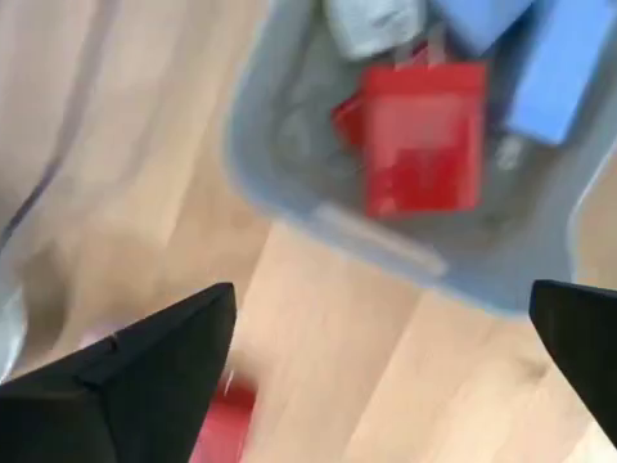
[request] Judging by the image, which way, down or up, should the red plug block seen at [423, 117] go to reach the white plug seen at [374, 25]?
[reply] up
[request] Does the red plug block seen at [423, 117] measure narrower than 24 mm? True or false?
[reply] False
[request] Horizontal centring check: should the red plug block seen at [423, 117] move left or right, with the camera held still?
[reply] left
